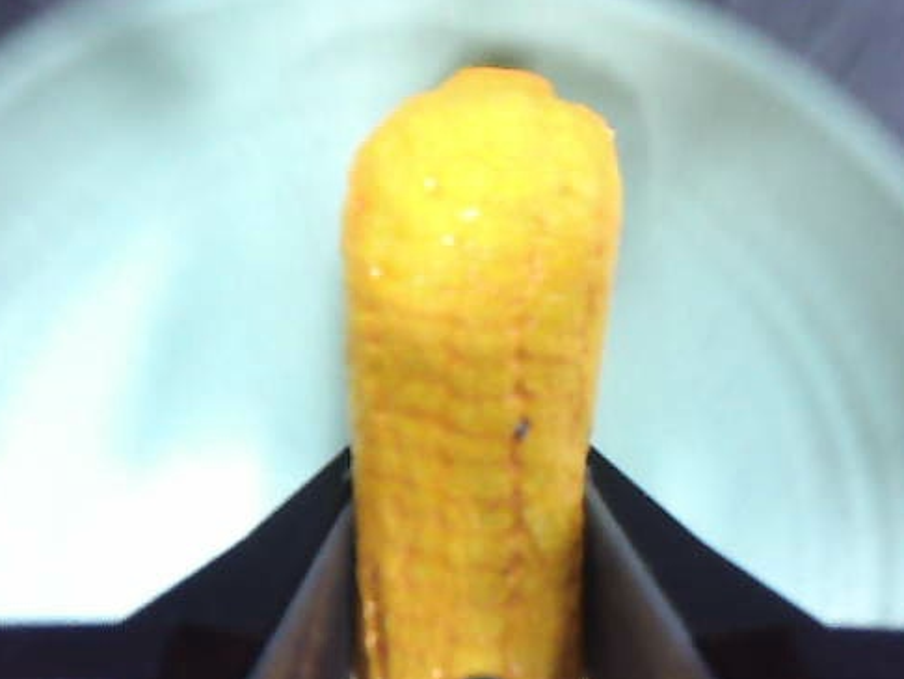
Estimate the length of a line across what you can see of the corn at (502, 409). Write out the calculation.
Actual size ~ 3.2 cm
Endpoints: (350, 409), (594, 409)
Size in pixels = 594 - 350 = 244 px
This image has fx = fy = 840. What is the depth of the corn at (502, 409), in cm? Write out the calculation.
Distance from the camera = focal length * actual size / size in pixels = 840 * 3.2 / 244 = 11.0 cm
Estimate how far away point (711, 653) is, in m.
0.080
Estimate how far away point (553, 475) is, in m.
0.106
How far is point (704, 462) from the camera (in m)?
0.152
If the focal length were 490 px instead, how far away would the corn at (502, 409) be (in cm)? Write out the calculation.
Distance from the camera = focal length * actual size / size in pixels = 490 * 3.2 / 244 = 6.4 cm
